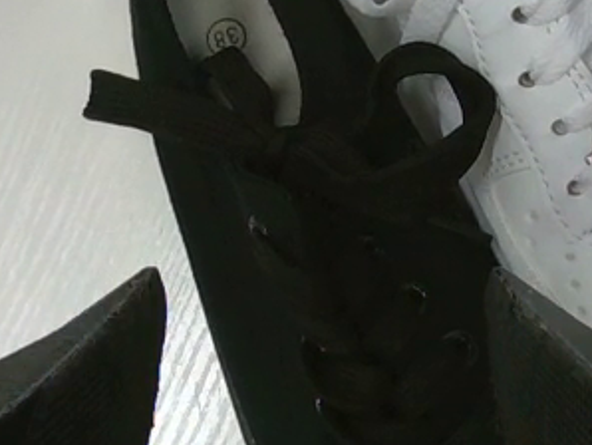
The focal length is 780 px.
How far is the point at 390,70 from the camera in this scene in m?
0.177

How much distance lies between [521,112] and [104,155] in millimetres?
151

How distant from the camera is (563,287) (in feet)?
0.585

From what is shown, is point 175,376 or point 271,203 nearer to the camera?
point 271,203

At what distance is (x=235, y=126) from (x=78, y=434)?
103 millimetres

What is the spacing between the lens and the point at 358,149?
0.184m

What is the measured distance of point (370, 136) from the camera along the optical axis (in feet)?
0.603

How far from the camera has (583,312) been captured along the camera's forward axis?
177 mm

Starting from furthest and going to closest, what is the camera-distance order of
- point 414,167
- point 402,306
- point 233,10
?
point 233,10
point 402,306
point 414,167

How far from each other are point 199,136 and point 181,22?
0.239 feet

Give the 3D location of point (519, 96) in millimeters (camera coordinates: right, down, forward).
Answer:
(49, -28, 167)

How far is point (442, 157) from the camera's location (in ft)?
0.555

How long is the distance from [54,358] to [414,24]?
0.367ft

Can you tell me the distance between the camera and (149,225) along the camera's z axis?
0.853ft

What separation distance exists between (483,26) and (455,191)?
0.047 m

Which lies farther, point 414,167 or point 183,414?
point 183,414

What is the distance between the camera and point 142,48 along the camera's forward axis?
21.8 cm

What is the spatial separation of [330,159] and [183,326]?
96 mm

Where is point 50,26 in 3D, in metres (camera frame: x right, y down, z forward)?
(-0.087, -0.070, 0.277)

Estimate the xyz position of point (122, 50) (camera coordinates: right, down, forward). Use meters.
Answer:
(-0.060, -0.060, 0.270)

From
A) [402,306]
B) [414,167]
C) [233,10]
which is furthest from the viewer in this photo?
[233,10]

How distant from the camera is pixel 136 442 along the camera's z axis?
0.421 feet
